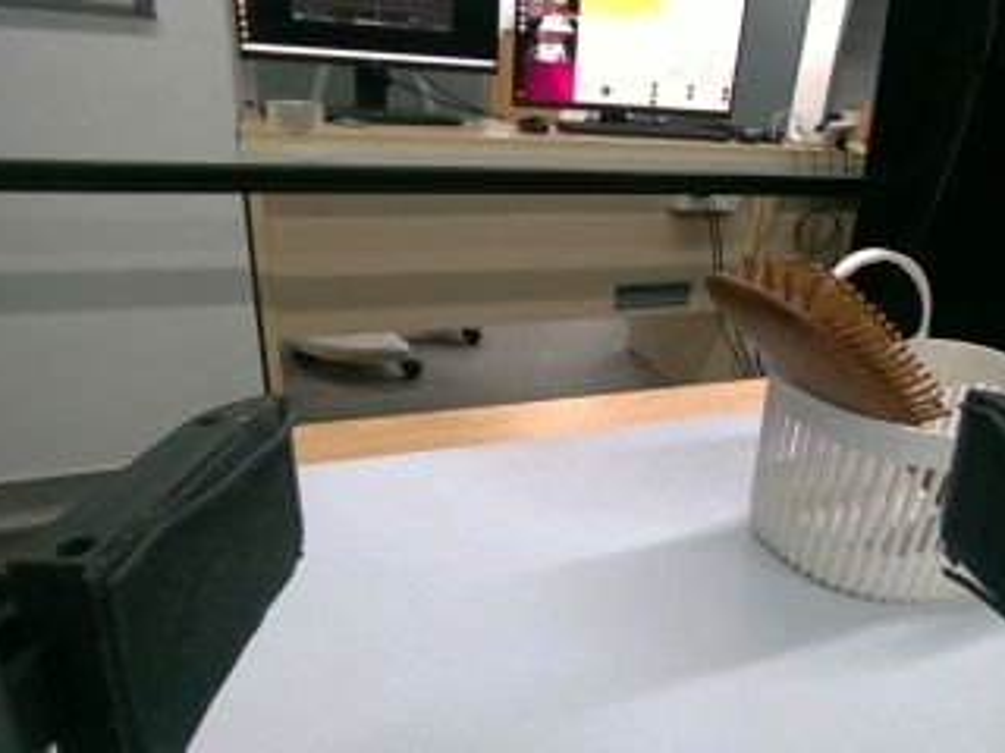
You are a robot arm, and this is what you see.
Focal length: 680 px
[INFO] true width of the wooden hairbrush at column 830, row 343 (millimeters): 45
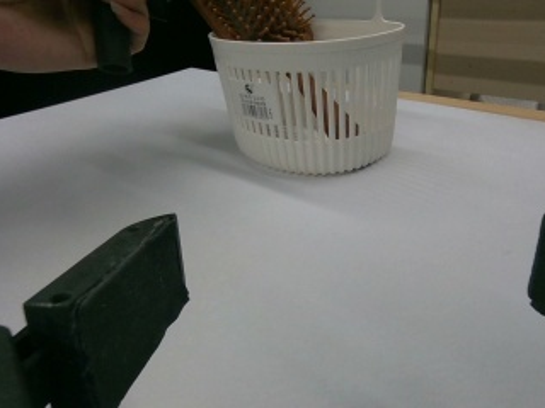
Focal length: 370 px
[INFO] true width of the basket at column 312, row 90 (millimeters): 97
